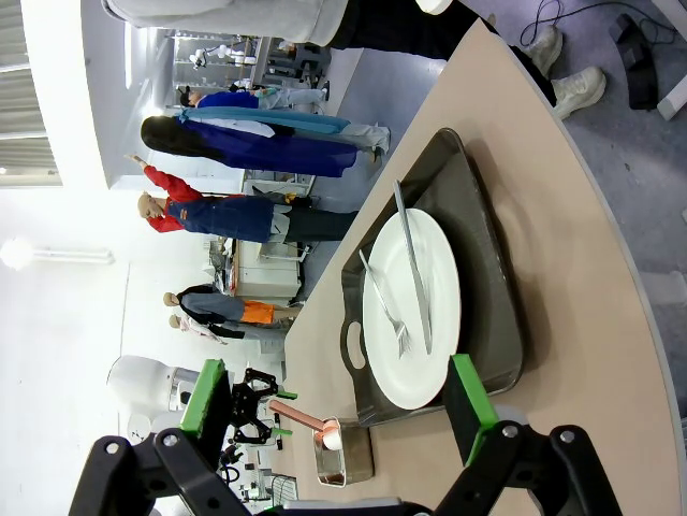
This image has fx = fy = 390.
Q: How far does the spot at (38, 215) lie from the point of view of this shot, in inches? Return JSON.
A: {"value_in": 161.0}
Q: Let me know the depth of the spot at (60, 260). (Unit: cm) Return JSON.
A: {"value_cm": 447.2}
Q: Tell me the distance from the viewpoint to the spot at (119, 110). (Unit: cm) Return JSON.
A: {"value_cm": 366.0}
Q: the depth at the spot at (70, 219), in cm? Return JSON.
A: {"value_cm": 433.8}
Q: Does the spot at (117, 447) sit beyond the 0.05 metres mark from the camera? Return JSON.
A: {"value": true}
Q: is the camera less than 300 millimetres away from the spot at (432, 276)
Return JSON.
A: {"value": false}
